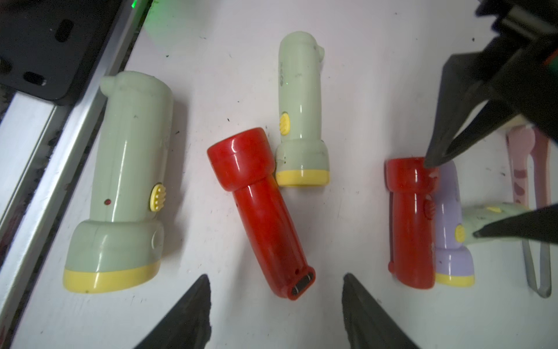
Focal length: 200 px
how far in front of the tool tip is the red flashlight at (x=241, y=156), along the approach
Round it. Tell me briefly.
About 6 centimetres, forward only.
Is the gripper currently to the right of the red flashlight at (x=241, y=156), so that it must move left? (Y/N)
Y.
how far up or down should you move the gripper, in its own frame, to line up on the red flashlight at (x=241, y=156)? Round it. Tell me briefly.
Looks like 4 centimetres up.
